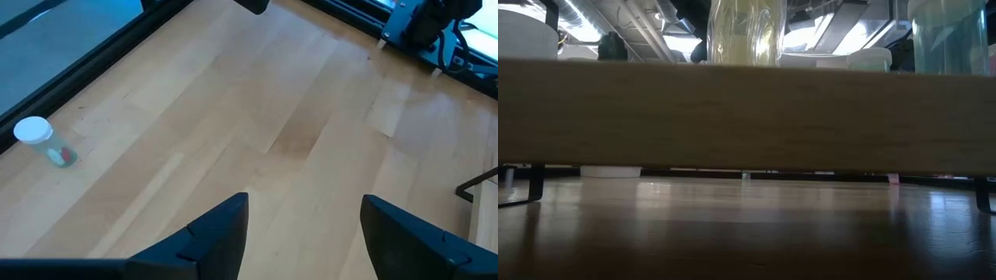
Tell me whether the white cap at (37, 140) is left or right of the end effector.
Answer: Left.
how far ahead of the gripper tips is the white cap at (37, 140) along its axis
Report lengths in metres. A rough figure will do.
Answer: 0.15 meters.
